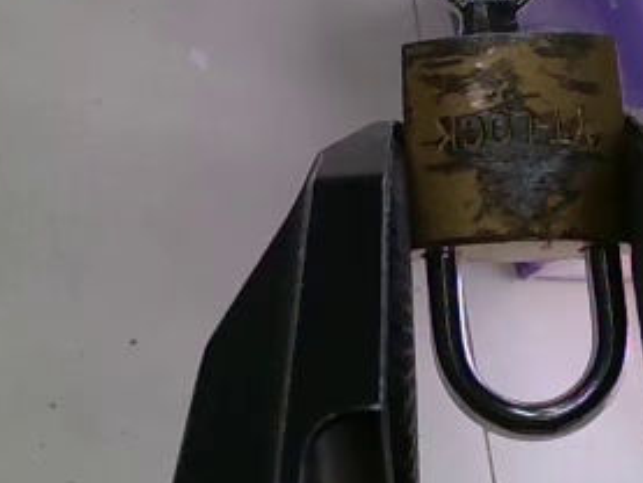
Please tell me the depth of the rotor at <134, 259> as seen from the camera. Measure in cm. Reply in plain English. I can't see the rotor here.
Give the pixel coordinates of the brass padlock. <509, 168>
